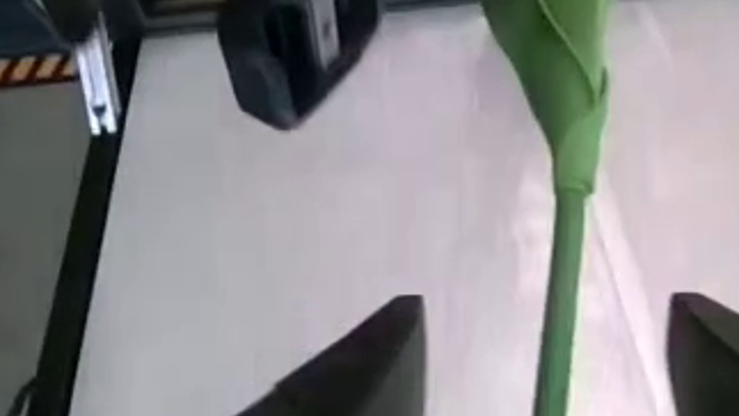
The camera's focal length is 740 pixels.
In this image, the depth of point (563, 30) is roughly 5.6 inches.
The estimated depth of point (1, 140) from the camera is 75.1 inches.
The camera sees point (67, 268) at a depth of 21.7 inches.
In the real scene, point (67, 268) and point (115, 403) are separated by 4.6 inches, point to point.
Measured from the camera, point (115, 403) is 19.0 inches away.
